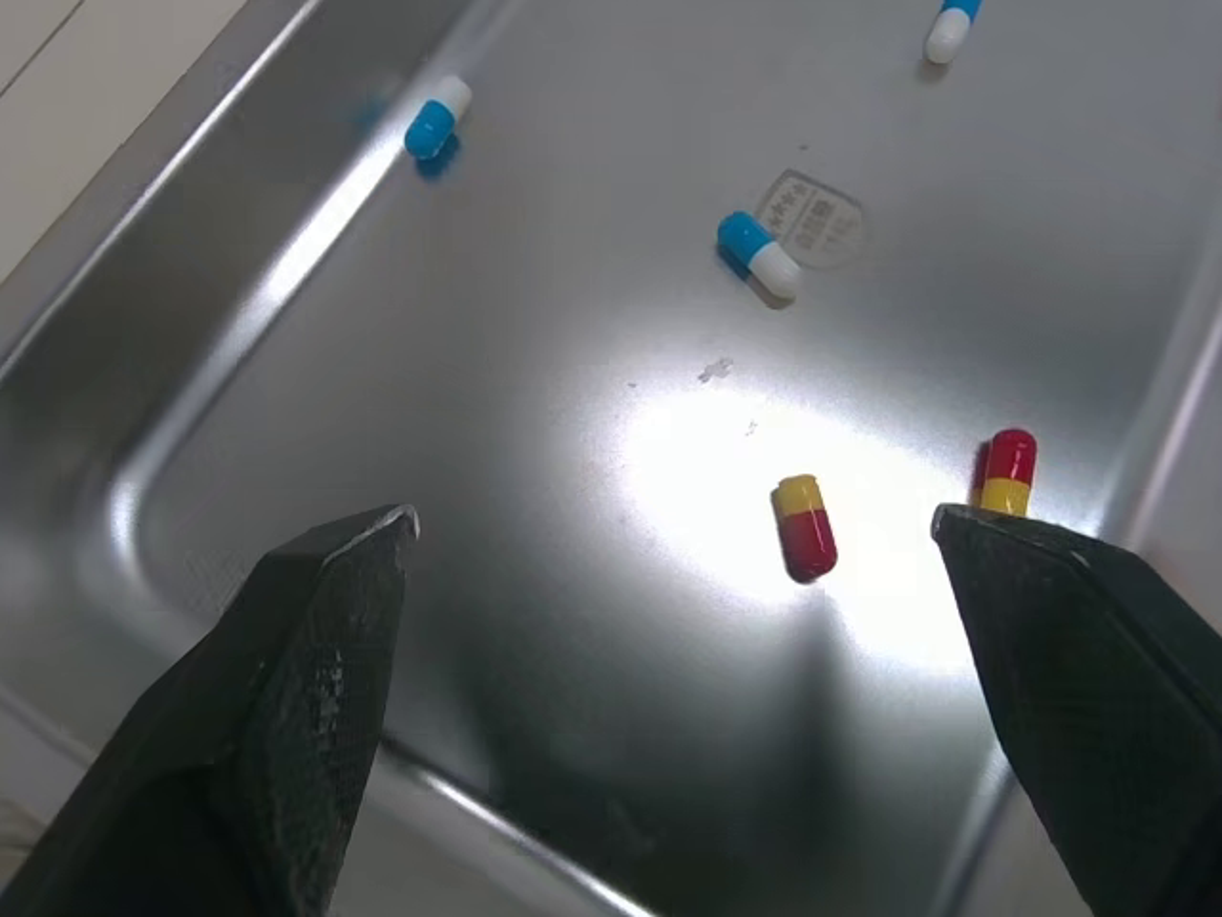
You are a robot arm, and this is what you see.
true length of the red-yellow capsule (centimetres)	1.8
